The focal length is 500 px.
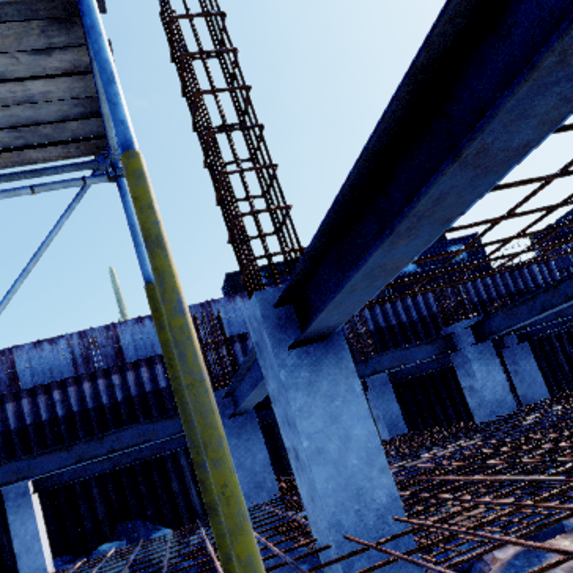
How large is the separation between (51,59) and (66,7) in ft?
1.12

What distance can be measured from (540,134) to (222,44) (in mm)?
4377

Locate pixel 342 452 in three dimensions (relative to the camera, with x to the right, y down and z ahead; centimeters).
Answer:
(43, 128, 372)

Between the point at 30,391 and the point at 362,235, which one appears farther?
the point at 30,391

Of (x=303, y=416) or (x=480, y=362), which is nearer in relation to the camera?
(x=303, y=416)

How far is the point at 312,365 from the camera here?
12.9 ft

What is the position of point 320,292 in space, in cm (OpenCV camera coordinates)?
(23, 6, 342)

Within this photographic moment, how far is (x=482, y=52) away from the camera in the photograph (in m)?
1.67

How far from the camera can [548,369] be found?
21.4 meters

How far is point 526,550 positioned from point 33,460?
881cm

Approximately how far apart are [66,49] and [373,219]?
1903 mm

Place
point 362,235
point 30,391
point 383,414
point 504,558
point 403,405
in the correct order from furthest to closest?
point 403,405
point 30,391
point 383,414
point 504,558
point 362,235

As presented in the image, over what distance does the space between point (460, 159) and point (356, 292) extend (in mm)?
1272

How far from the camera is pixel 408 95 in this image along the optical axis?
1.89 m

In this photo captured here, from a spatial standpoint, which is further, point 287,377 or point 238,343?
point 238,343

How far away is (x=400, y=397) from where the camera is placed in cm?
1962

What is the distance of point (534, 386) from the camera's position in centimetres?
1557

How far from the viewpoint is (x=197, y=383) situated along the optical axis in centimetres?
187

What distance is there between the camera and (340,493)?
360 cm

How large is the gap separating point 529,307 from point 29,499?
1184cm

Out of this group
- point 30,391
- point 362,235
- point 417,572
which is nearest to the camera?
point 362,235

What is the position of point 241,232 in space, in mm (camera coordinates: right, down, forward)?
(-371, -422, 4285)

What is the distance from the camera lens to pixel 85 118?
342cm
